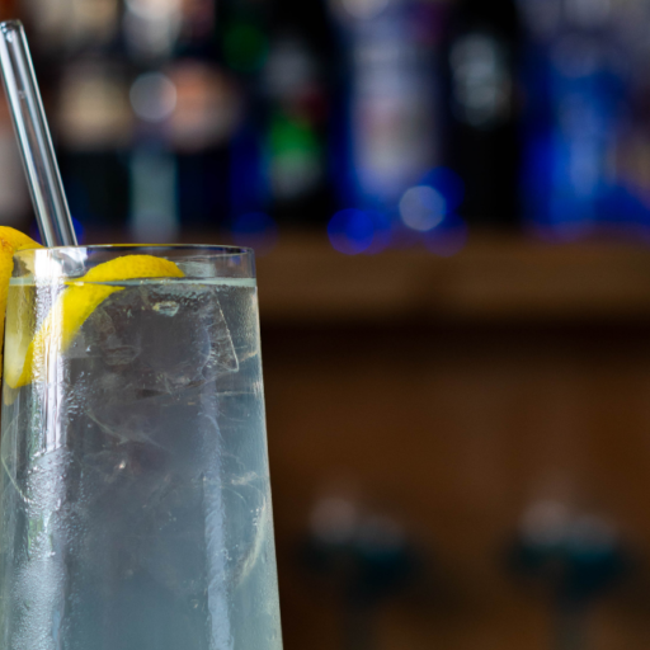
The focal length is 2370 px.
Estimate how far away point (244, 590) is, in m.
0.56
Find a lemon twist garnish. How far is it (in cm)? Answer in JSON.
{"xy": [56, 319], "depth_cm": 55.8}
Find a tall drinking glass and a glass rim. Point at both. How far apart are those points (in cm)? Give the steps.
Tall drinking glass: pixel (137, 568), depth ≈ 54.6 cm
Glass rim: pixel (146, 248), depth ≈ 55.0 cm
Offset in the image plane ≈ 7.4 cm
Depth offset = 55.0 - 54.6 = 0.4 cm
Distance = √(offset in the image plane² + depth offset²) = √(7.4² + 0.4²) = 7.4 cm
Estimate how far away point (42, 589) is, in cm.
55.1
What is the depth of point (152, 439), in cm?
55.2
